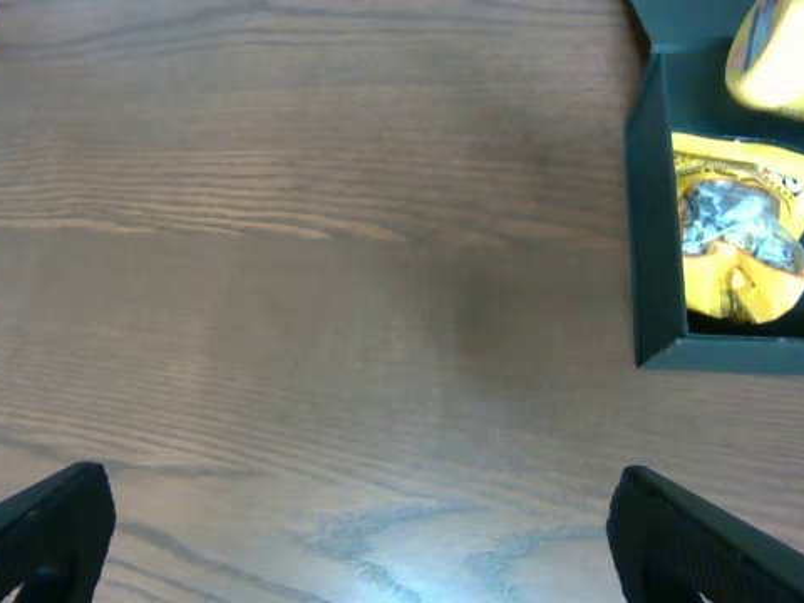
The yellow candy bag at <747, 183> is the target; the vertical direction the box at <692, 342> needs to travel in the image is up.
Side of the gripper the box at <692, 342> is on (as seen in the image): right
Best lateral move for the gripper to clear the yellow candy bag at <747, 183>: left.
